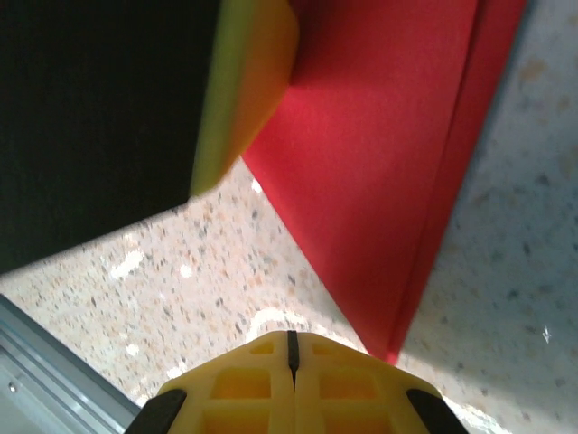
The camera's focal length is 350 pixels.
Query: What's the distance from my viewpoint to the paper @ (379, 163)? (Unit: inches) Round it. Tell me briefly.
Result: The paper @ (379, 163) sits about 3 in away.
Query: Determine whether the spot at (302, 216) is located at a distance greater than 8 in from the camera. Yes or no?
Result: No
Query: Estimate the distance between the camera and the spot at (288, 197). (Unit: inches) Round it. Tell me briefly.
Result: Roughly 4 in.
Query: which of the spot at (100, 393) and the spot at (296, 118) does the camera see from farther away
Tell me briefly.
Result: That's the spot at (100, 393).
Query: what is distance of the spot at (380, 126) to the camera
(Unit: inches) Round it. Tell me briefly.
Result: Approximately 3 in.
Query: Need to know if the spot at (315, 87) is further from the camera than the spot at (232, 131). Yes or no?
Result: Yes
